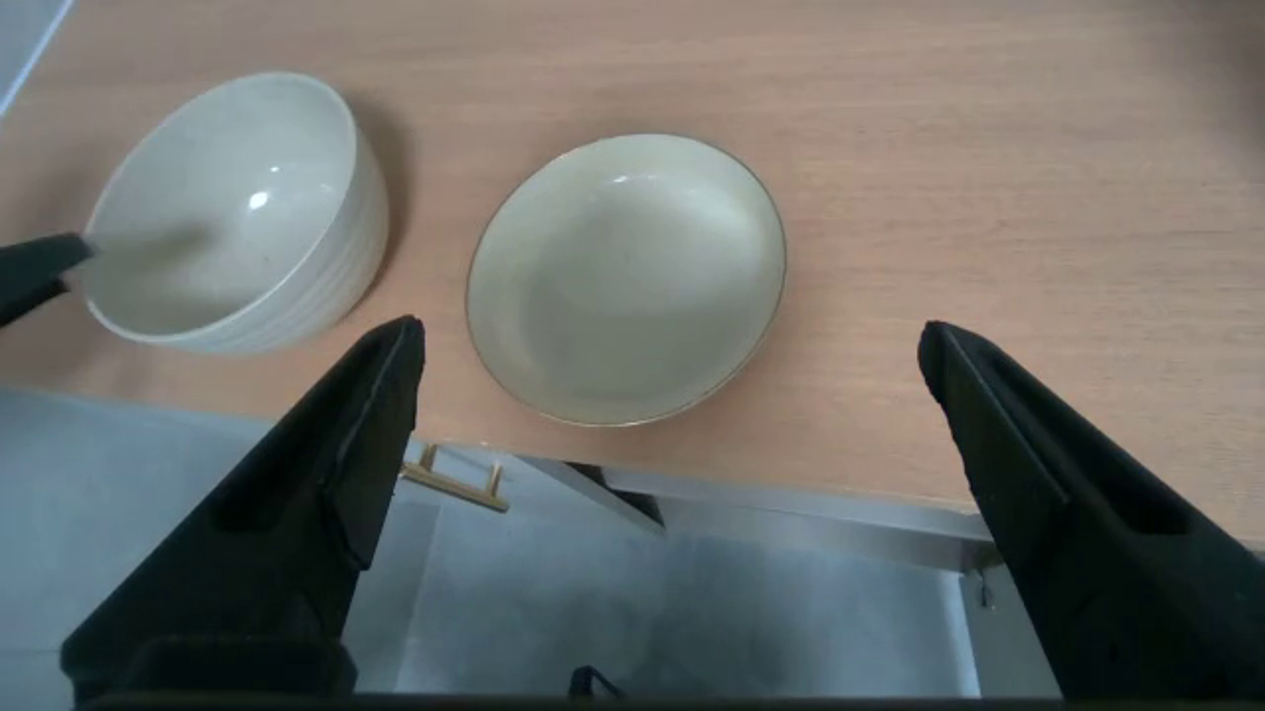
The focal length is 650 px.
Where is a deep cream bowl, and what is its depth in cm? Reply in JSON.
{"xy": [226, 208], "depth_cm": 36.3}
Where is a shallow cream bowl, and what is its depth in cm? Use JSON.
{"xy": [623, 277], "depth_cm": 31.6}
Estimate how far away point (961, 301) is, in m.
0.270
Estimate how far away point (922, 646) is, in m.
0.847
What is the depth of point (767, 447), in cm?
26.2
